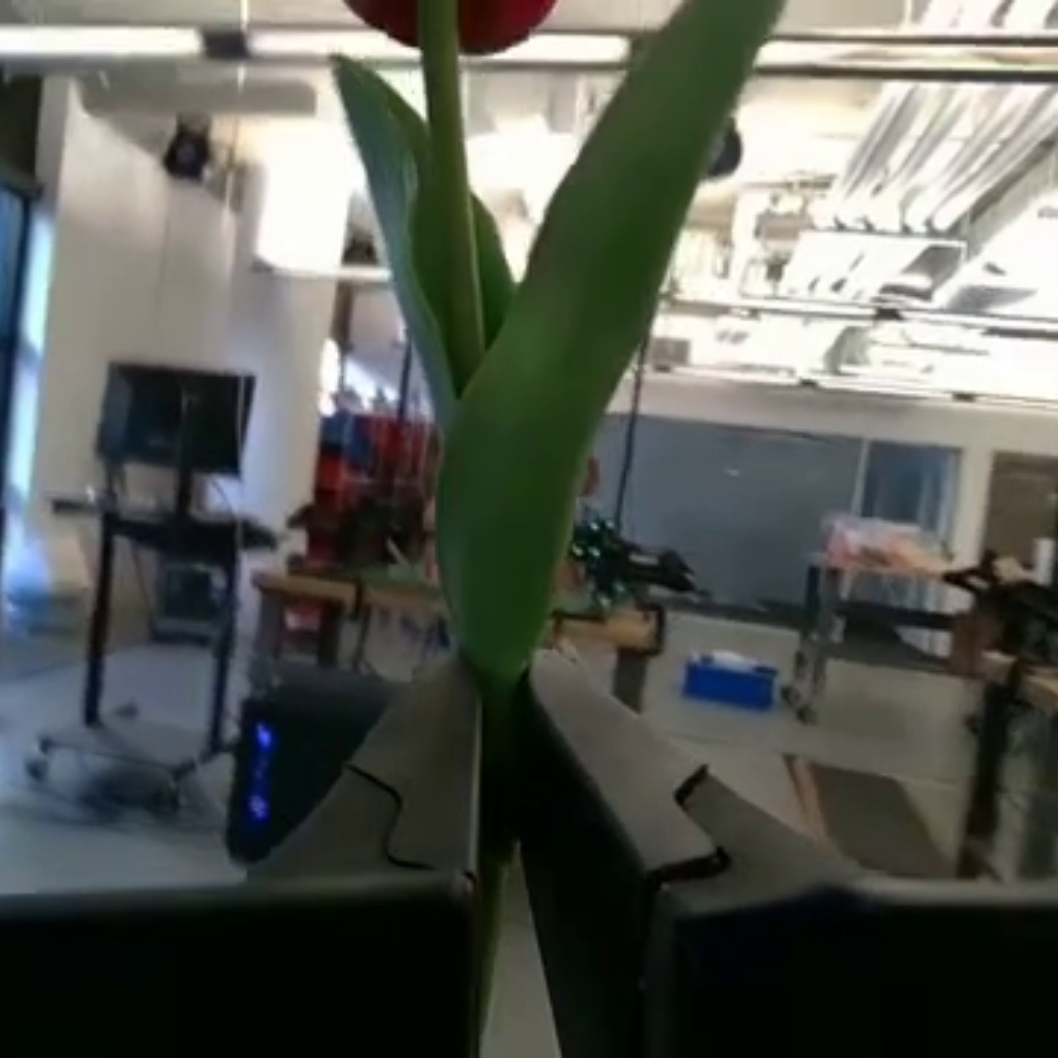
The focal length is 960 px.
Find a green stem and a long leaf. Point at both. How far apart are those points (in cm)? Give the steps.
Green stem: pixel (459, 304), depth ≈ 11.6 cm
Long leaf: pixel (577, 324), depth ≈ 10.3 cm
Gap in the image plane ≈ 1.3 cm
Depth gap = 11.6 - 10.3 = 1.3 cm
Straight-line distance = √(gap in the image plane² + depth gap²) = √(1.3² + 1.3²) = 1.8 cm
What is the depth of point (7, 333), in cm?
472.2
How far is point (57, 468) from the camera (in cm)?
478.6
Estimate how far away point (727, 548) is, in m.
4.92
